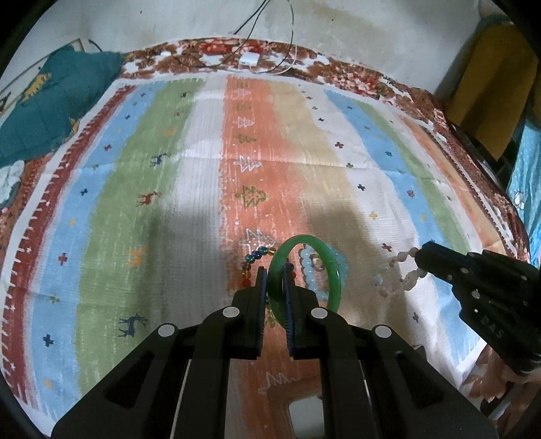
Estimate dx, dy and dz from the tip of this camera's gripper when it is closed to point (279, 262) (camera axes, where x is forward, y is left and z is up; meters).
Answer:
(-0.005, -0.003, 0.011)

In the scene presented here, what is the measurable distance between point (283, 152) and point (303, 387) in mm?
343

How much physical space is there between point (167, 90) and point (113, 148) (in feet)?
0.847

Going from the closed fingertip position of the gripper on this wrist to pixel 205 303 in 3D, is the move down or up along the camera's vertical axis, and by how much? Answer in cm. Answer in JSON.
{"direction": "down", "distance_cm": 4.6}

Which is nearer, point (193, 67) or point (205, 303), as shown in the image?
point (205, 303)

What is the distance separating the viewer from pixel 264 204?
0.275 metres

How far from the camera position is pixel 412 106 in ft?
2.475

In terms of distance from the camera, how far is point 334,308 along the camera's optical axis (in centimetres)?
13.1

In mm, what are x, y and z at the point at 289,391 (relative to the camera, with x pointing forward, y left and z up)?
(155, -15, -167)

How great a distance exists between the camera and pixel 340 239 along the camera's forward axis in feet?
0.885

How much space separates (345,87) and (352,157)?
0.506 meters

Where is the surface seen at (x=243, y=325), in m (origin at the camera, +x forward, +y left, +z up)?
(0.075, 0.012, -0.040)

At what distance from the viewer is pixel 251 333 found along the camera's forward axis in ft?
0.231

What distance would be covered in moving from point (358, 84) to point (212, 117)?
69.4cm

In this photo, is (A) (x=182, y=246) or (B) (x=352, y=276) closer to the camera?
(A) (x=182, y=246)

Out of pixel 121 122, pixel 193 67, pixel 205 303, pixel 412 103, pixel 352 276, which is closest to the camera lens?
pixel 205 303

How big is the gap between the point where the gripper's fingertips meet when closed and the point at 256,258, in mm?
102

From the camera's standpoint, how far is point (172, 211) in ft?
0.786

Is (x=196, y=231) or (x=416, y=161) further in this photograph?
(x=416, y=161)

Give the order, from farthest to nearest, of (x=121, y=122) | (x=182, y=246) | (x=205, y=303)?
1. (x=121, y=122)
2. (x=182, y=246)
3. (x=205, y=303)

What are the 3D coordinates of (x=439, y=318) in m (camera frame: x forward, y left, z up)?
(0.218, -0.252, -0.146)

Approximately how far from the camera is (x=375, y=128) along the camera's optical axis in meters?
0.501

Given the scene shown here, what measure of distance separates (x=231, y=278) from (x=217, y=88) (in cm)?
48.9

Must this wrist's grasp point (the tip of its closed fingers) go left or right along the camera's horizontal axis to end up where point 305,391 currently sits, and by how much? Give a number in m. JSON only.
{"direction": "right", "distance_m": 0.031}

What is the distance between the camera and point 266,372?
164 millimetres

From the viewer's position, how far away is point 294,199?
291 millimetres

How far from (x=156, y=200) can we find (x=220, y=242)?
0.109 metres
